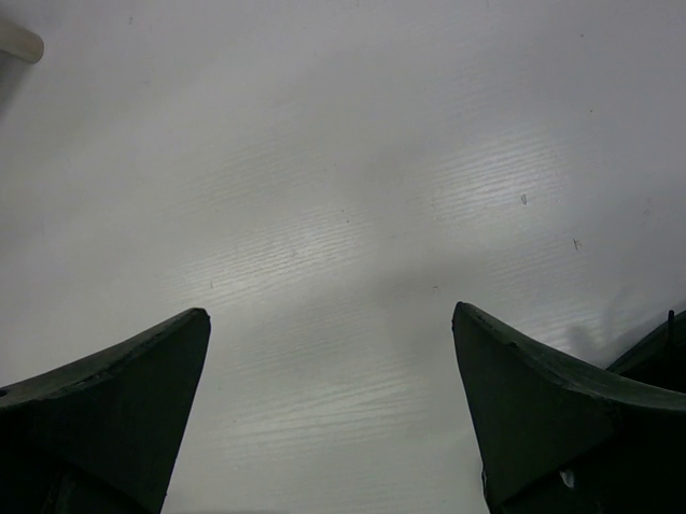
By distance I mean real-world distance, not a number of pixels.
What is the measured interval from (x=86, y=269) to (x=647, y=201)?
1.345ft

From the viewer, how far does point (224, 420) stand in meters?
0.33

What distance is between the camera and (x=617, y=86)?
0.25 metres

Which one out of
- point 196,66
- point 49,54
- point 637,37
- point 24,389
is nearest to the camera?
point 24,389

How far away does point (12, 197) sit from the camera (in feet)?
1.20

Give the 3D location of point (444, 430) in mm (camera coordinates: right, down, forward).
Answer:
(69, 118, 286)

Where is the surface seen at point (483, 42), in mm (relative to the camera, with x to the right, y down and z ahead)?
(90, -138, 271)

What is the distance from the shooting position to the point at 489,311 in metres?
0.28

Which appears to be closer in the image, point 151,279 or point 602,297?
point 602,297

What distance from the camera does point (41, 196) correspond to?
1.176 ft

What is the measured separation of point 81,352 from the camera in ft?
1.17

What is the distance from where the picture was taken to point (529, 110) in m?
0.27

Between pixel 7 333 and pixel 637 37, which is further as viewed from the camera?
pixel 7 333

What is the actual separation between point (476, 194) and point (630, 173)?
0.09m

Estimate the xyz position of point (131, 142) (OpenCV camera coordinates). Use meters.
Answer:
(-0.167, -0.091, 0.335)

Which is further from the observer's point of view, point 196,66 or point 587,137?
point 196,66

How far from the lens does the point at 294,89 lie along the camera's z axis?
30.2 cm

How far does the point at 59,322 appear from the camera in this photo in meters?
0.36

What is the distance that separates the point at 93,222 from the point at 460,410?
31.9cm

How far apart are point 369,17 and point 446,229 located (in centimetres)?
15.3

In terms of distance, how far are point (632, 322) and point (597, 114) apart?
129 millimetres

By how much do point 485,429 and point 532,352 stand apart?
32 millimetres

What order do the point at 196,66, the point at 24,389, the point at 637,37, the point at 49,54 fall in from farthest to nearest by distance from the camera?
1. the point at 49,54
2. the point at 196,66
3. the point at 637,37
4. the point at 24,389
